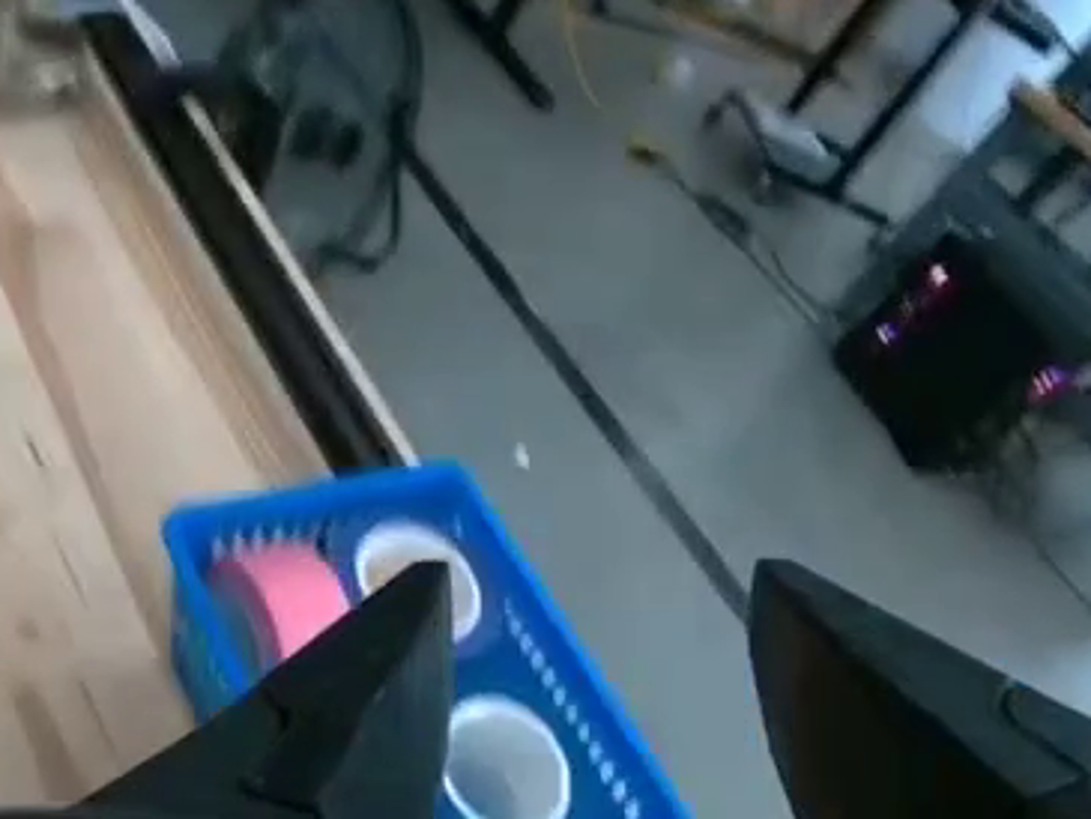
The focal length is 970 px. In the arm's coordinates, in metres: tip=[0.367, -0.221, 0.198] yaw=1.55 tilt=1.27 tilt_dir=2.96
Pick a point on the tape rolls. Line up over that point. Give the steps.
Tape rolls: at (288, 599)
Going straight down, the gripper lands: below the picture
Error right in the picture ~ -0.011 m
Error up in the picture ~ 0.106 m
Picture right, in the arm's axes = (cos(yaw), sin(yaw)) = (cos(1.55), sin(1.55)) = (0.021, 1.000)
Picture up, in the arm's axes = (-sin(yaw), cos(yaw)) = (-1.000, 0.021)
Move = error right * picture right + error up * picture up = -0.011 * (0.021, 1.000) + 0.106 * (-1.000, 0.021) = (-0.106, -0.009) m
Target = tip + move = (0.367, -0.221) + (-0.106, -0.009) = (0.261, -0.230) m
Length of the move = sqrt((-0.106)**2 + (-0.009)**2) = 0.106 m
Already lined up (within 0.02 m)? 0.106 >= 0.02, so no
